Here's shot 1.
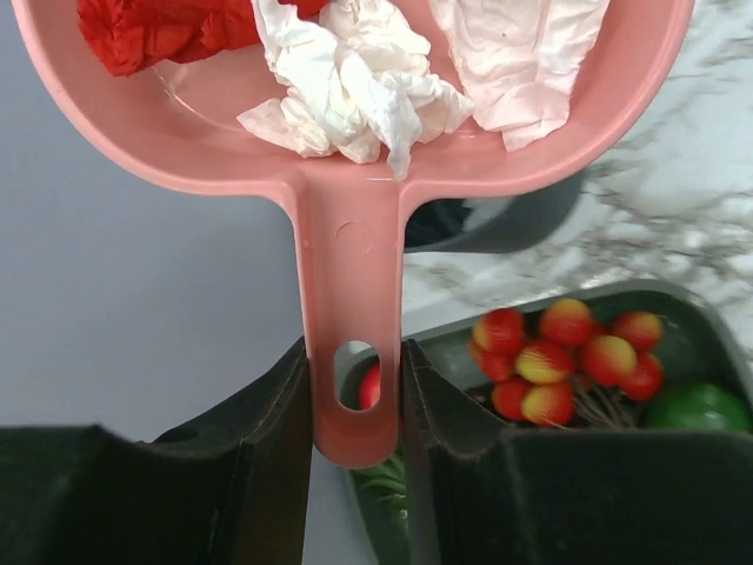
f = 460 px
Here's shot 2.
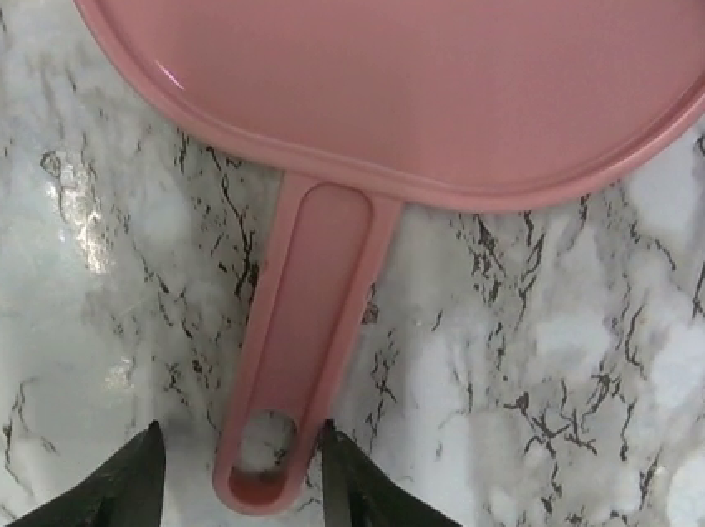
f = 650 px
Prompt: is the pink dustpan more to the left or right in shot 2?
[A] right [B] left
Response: A

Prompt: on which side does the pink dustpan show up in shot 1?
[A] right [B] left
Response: B

